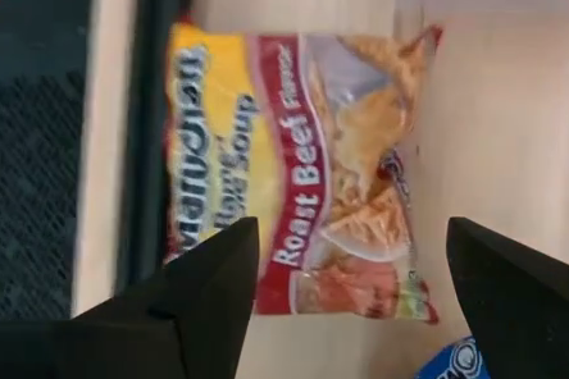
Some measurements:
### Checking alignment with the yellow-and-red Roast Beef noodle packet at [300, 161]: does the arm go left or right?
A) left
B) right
A) left

